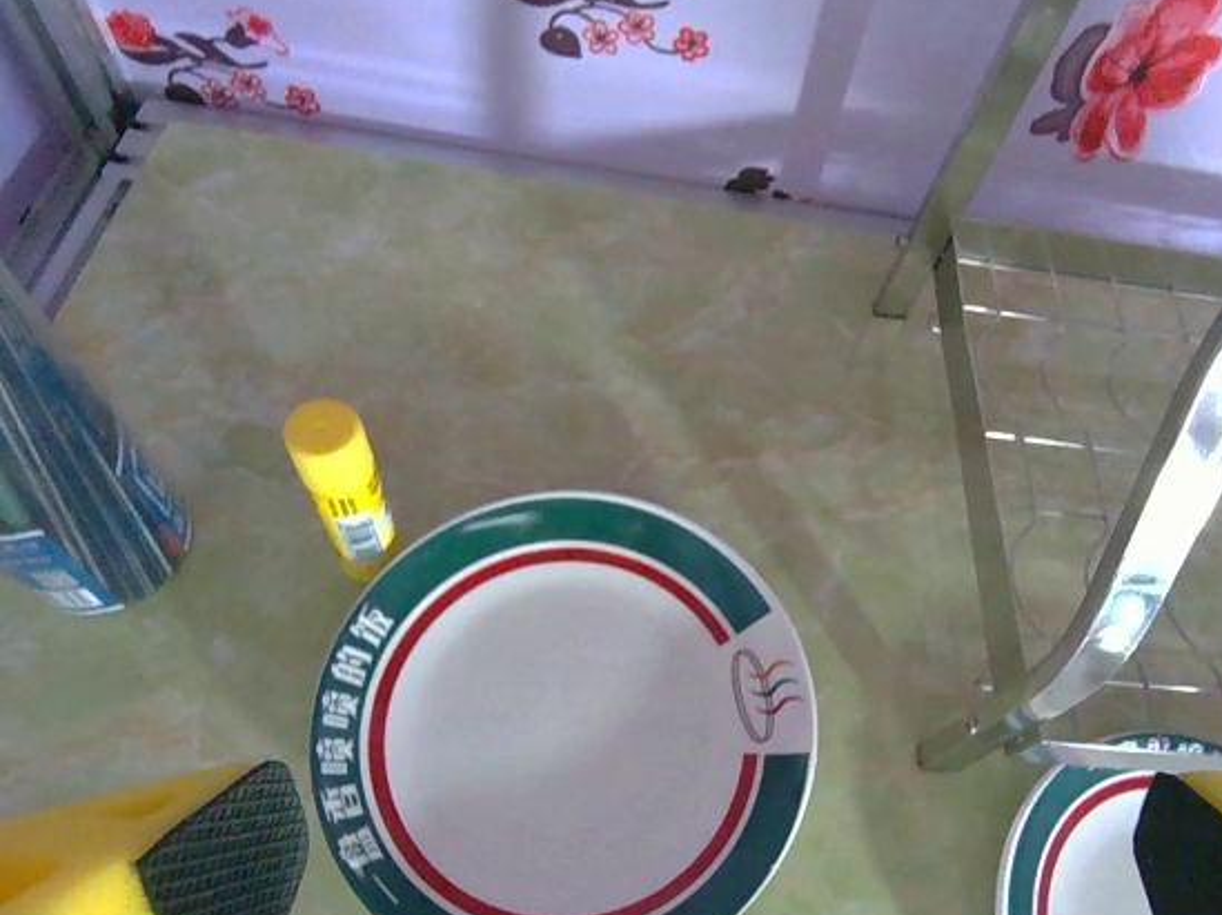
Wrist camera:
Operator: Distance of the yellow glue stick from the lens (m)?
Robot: Its depth is about 0.318 m.
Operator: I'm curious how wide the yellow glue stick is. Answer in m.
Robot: It's about 0.025 m across.
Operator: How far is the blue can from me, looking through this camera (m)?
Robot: The camera is 0.304 m from the blue can.
